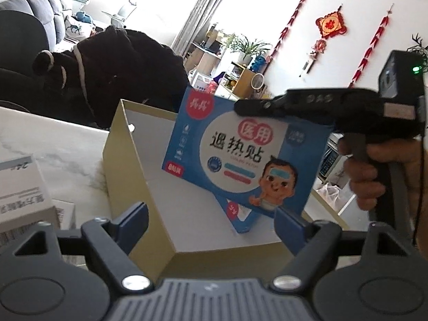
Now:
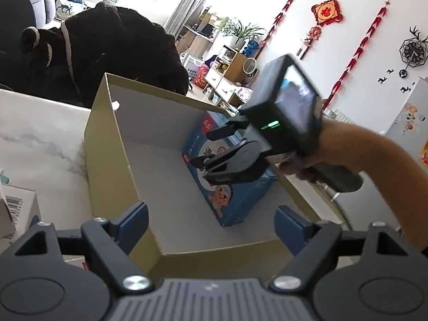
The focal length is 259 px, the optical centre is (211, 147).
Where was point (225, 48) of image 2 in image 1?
[232, 64]
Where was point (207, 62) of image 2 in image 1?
[215, 79]
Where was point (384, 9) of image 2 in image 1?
[386, 19]
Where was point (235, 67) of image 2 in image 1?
[243, 83]
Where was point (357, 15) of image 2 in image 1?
[360, 26]
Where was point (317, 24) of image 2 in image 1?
[322, 37]
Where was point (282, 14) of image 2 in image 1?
[287, 28]
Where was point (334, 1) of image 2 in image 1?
[337, 13]
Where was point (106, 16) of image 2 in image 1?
[117, 40]
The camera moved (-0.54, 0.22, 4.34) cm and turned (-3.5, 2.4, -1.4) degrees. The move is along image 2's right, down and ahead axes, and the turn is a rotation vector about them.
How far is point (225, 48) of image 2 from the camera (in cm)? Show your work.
Match in image 1: (232, 64)
Lens distortion: too large to triangulate
Estimated depth: about 349.3 cm
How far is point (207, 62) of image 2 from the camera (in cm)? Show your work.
Match in image 1: (215, 79)
Lens distortion: small
With the camera's turn undone = (215, 79) rotated by (3.5, -2.4, 1.4) degrees = (206, 62)
Shift in x = 206 - 207 = -1 px, too small to triangulate
Estimated depth: about 385.9 cm
